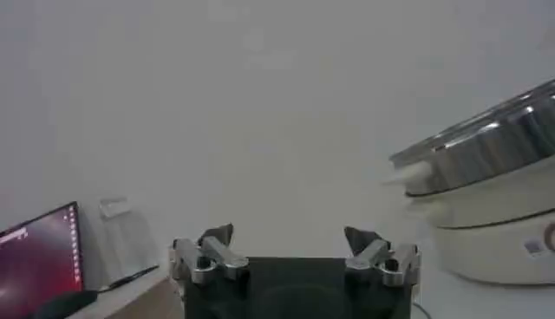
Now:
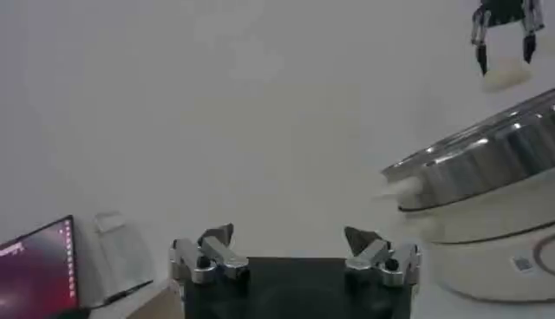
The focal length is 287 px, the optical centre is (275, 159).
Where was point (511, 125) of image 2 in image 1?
[523, 108]
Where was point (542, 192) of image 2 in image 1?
[553, 176]
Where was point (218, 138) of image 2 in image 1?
[224, 125]
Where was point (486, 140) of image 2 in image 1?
[497, 124]
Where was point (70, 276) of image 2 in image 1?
[75, 261]
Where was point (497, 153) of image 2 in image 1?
[507, 137]
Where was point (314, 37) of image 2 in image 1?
[321, 25]
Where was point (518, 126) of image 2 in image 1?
[530, 109]
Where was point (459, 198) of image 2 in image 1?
[468, 183]
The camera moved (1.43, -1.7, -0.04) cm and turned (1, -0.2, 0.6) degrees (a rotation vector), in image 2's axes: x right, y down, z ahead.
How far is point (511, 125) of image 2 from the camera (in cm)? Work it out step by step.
Match in image 1: (523, 108)
Lens distortion: small
Without the rotation = (523, 108) rotated by (-1, 0.2, -0.6) degrees = (523, 110)
Disparity in y = 110 - 125 = -15 px
Pixels from centre = 110 - 159 = -49 px
Depth = (focal length * move down - pixels from centre * move ahead) / disparity = (287 * (-1.7) - (-49) * (-0.04)) / (-15) = (-487.9 - 1.96) / (-15) = -489.86 / (-15) = 32.7 cm
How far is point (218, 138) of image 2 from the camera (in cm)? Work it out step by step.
Match in image 1: (224, 125)
Lens distortion: small
Without the rotation = (224, 125) rotated by (-1, 0.2, -0.6) degrees = (225, 131)
Disparity in x = 225 - 218 = 7 px, too small to triangulate
Depth ~ 70.5 cm
